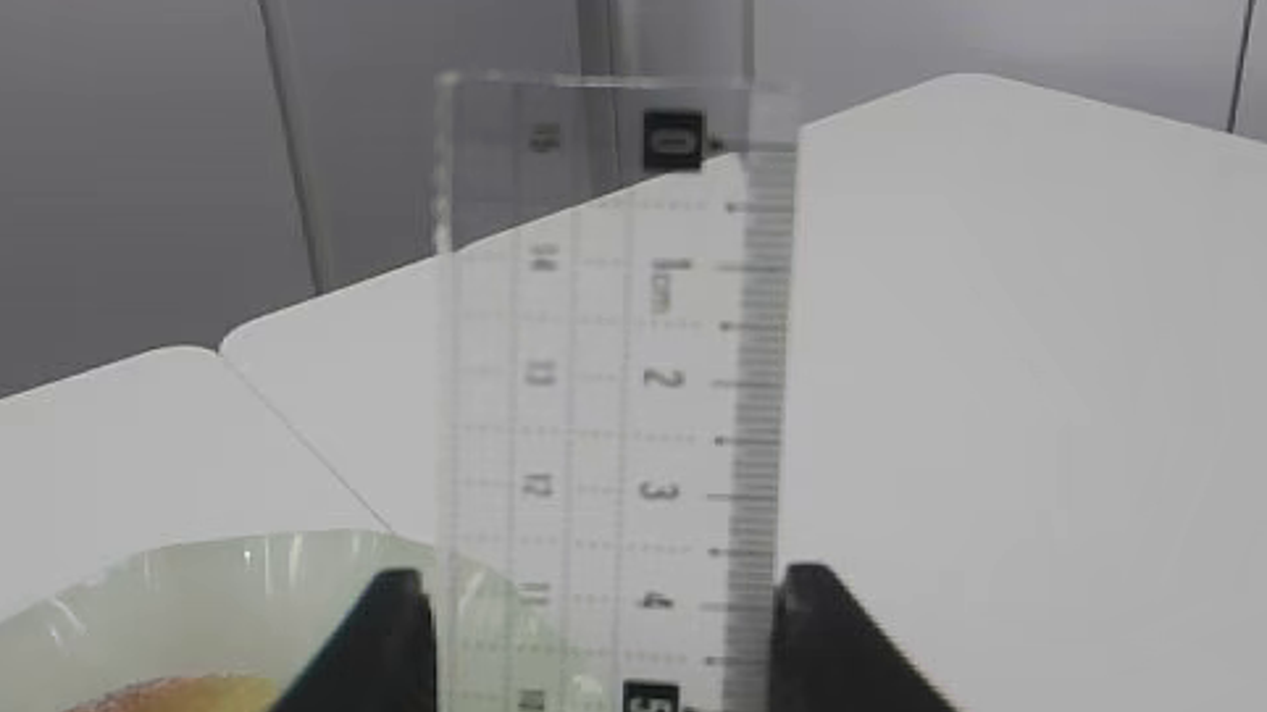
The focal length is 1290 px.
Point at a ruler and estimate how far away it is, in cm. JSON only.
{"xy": [616, 214], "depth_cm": 11.1}
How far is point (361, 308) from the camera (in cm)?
71.9
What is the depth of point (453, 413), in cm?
11.5
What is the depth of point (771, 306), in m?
0.111
